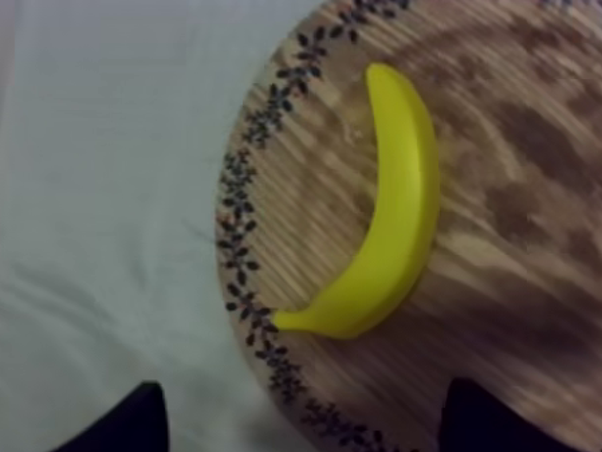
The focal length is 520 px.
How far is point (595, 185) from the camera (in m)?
0.25
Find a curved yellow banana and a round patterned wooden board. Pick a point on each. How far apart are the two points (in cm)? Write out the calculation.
Curved yellow banana: at (361, 298), depth ≈ 28.5 cm
Round patterned wooden board: at (570, 307), depth ≈ 26.0 cm
Gap in the image plane ≈ 11.7 cm
Depth gap = 28.5 - 26.0 = 2.5 cm
Straight-line distance = √(gap in the image plane² + depth gap²) = √(11.7² + 2.5²) = 12.0 cm
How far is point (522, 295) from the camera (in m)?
0.27
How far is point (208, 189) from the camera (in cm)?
35.4
